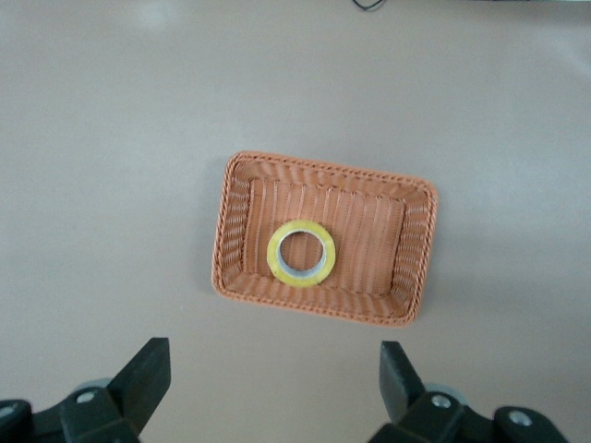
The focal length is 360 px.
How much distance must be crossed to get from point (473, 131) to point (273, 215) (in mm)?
376

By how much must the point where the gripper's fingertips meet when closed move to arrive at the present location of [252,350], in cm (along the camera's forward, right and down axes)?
(49.7, -7.5, 16.9)

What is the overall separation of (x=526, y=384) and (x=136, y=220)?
77.1cm

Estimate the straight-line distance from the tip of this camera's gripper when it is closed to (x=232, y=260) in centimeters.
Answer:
46.9

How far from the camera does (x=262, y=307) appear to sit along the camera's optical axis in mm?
655

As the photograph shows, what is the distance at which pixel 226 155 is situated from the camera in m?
0.637

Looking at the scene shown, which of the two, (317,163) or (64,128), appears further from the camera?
(64,128)

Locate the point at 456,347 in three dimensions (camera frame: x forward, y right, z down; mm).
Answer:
(644, 286, 221)

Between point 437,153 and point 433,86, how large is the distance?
0.379ft

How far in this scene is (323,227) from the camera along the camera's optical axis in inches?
24.97

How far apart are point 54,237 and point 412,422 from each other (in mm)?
746

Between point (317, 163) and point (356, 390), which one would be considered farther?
point (356, 390)

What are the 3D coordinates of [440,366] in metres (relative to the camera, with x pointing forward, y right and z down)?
(0.648, 0.258, 0.258)

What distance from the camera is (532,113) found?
61.0 centimetres

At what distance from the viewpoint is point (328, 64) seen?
24.33 inches

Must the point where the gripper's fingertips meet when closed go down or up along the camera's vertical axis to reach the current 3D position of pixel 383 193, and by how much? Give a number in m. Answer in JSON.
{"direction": "up", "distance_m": 0.117}

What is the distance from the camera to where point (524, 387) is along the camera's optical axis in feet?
2.111

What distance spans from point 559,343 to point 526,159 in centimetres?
33.6

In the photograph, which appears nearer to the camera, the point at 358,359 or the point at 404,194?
the point at 404,194

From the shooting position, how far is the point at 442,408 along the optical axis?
101 mm

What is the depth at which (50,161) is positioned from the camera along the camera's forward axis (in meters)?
0.650

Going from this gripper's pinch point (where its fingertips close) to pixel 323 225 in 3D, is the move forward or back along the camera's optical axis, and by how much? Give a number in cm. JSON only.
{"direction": "forward", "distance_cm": 47.1}

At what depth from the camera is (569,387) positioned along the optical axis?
2.100ft

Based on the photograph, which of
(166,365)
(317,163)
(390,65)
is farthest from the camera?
(390,65)

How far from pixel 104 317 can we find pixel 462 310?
25.93 inches

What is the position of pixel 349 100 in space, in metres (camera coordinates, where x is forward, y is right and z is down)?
(0.621, 0.089, -0.218)

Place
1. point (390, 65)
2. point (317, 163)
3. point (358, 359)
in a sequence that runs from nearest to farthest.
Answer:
point (317, 163) → point (390, 65) → point (358, 359)
